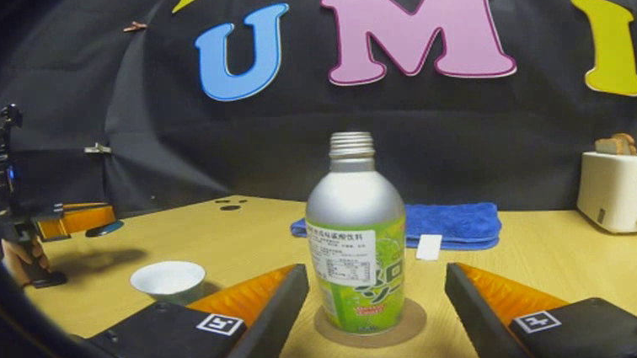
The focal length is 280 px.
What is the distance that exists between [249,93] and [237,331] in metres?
0.629

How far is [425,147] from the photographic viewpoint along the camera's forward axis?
1.615 feet

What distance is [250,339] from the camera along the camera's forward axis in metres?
0.082

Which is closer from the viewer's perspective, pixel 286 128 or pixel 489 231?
pixel 489 231

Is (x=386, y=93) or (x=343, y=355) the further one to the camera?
(x=386, y=93)

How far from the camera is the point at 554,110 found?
1.083ft

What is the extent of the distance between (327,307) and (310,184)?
0.470 m

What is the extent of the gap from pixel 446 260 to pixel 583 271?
0.608ft

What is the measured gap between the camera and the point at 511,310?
77 millimetres

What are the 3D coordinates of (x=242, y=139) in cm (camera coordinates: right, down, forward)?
(-20.7, -11.6, 68.9)

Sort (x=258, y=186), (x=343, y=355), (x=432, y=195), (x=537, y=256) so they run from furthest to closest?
(x=258, y=186)
(x=432, y=195)
(x=537, y=256)
(x=343, y=355)

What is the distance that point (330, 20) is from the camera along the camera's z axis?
49.6 cm

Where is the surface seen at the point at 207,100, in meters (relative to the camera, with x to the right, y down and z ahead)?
(-0.331, -0.247, 0.698)

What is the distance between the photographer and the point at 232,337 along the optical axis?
7.8 cm

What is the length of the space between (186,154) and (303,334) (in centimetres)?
78.5

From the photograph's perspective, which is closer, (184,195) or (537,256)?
(537,256)

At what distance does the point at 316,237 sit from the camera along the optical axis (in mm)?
170

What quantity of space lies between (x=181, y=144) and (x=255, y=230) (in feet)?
1.657

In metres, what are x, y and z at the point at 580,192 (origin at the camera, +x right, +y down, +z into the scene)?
(0.505, 0.037, 0.331)

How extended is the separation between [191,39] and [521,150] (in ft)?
3.131

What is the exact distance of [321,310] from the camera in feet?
0.792

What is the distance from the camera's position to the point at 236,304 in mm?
111

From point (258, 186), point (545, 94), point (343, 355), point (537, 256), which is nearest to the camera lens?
point (343, 355)
